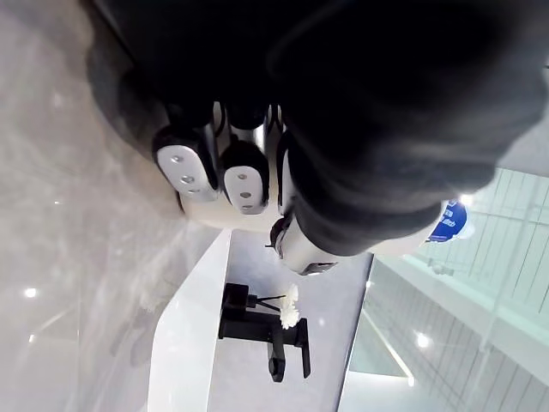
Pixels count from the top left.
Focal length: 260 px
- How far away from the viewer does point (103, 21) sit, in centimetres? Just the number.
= 7
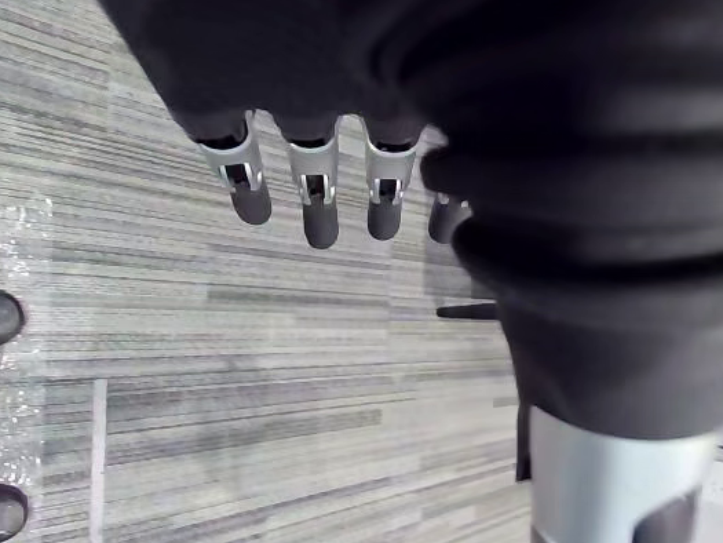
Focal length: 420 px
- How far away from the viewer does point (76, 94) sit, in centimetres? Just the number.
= 50
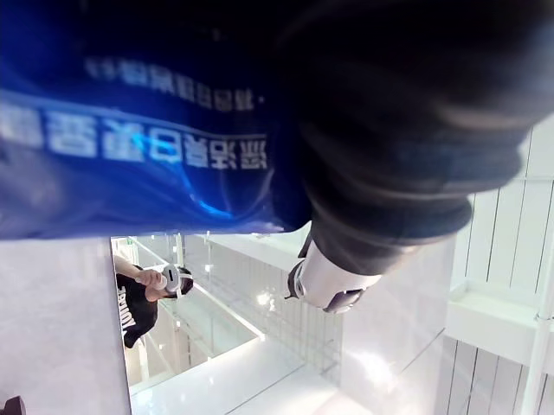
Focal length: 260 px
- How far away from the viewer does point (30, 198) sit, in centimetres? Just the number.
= 12
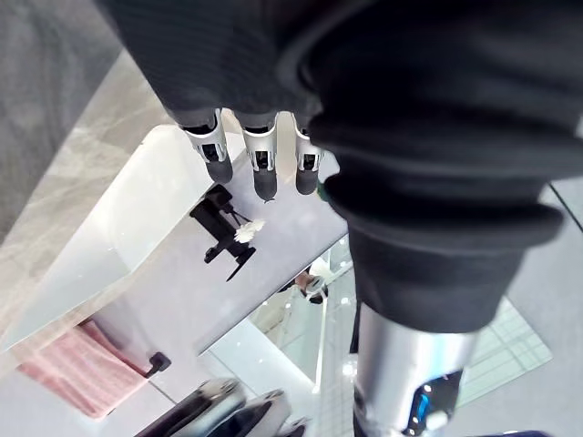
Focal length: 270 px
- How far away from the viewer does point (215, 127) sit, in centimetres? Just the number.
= 12
